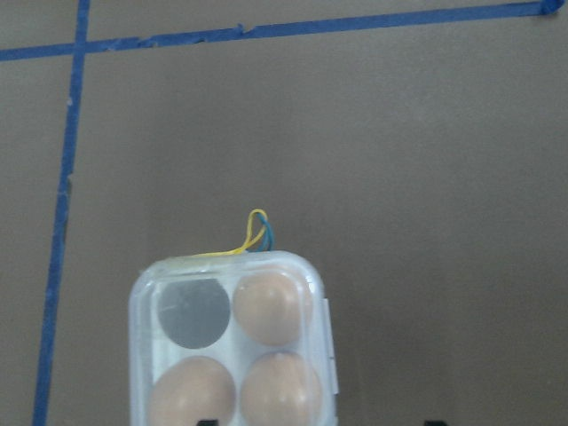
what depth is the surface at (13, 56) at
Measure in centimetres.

32.5 cm

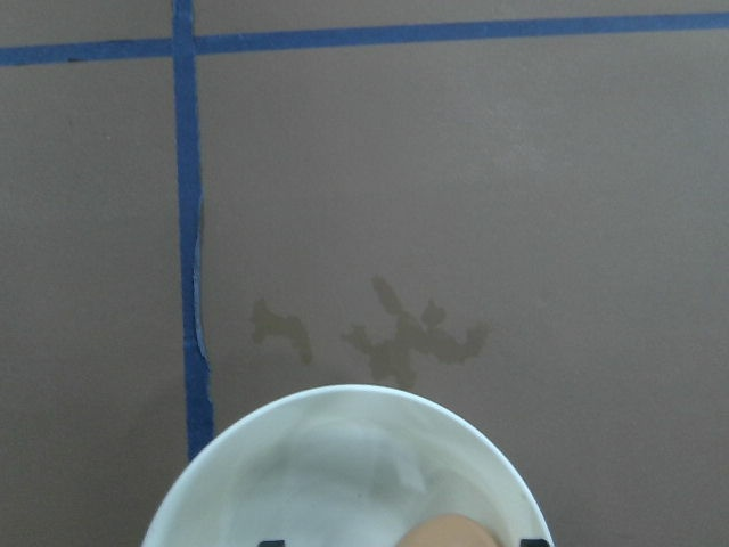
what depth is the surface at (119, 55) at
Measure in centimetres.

23.5 cm

